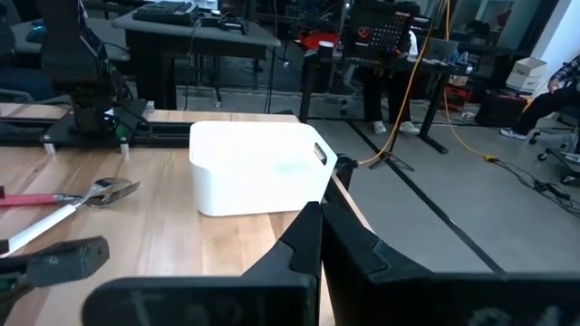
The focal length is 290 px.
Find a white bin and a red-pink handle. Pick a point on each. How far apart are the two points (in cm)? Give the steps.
White bin: pixel (263, 162), depth ≈ 49.9 cm
Red-pink handle: pixel (39, 198), depth ≈ 36.1 cm
Gap in the image plane ≈ 26.8 cm
Depth gap = 49.9 − 36.1 = 13.8 cm
Straight-line distance = √(gap in the image plane² + depth gap²) = √(26.8² + 13.8²) = 30.1 cm
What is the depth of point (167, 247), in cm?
33.4
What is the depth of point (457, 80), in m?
3.696
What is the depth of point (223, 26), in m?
0.899
